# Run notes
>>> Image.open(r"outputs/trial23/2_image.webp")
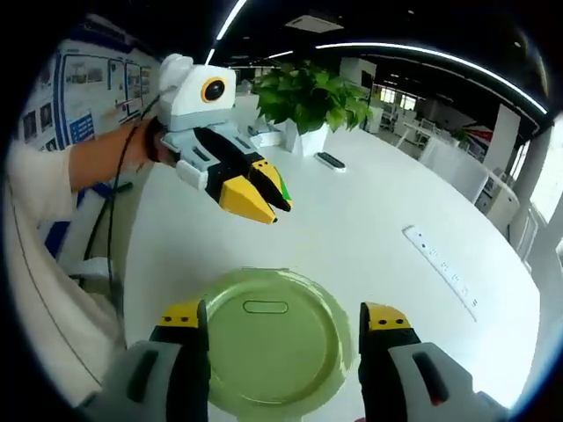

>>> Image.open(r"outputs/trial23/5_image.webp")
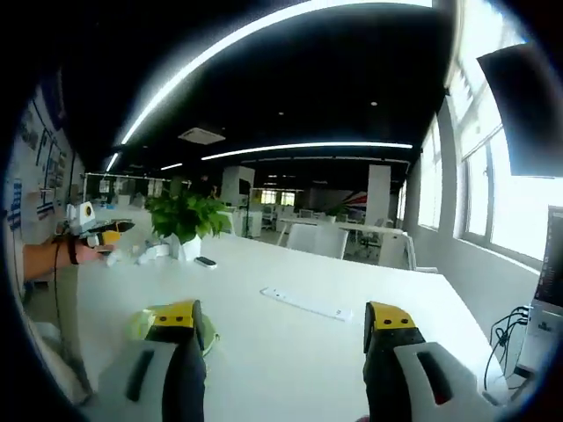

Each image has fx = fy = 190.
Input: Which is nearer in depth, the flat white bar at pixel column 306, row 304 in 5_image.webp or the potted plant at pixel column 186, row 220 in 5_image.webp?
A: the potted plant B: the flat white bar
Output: B
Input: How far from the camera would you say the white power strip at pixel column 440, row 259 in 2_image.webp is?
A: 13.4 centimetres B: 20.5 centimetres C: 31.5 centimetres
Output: C
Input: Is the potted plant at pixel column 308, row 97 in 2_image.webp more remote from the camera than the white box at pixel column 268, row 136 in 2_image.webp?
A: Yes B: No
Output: B
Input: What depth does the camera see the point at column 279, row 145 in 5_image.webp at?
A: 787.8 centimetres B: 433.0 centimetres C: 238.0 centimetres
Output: B
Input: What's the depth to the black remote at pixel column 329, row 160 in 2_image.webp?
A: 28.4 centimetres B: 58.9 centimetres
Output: B
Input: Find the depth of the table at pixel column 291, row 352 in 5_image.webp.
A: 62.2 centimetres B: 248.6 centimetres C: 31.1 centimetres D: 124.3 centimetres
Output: C
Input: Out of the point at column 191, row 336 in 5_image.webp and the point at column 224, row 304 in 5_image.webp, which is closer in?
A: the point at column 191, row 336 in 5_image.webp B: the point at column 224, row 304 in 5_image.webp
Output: A
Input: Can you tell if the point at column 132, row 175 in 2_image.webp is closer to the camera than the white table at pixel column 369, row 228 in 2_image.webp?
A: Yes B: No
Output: B
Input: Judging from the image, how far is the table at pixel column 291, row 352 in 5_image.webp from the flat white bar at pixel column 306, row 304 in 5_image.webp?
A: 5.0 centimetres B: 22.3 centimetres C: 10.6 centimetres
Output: B
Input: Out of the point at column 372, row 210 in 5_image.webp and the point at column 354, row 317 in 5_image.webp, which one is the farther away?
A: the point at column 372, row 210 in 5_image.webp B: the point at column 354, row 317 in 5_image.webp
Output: A
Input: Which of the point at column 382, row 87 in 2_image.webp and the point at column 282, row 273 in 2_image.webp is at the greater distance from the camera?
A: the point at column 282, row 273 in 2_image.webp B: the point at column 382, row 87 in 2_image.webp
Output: B
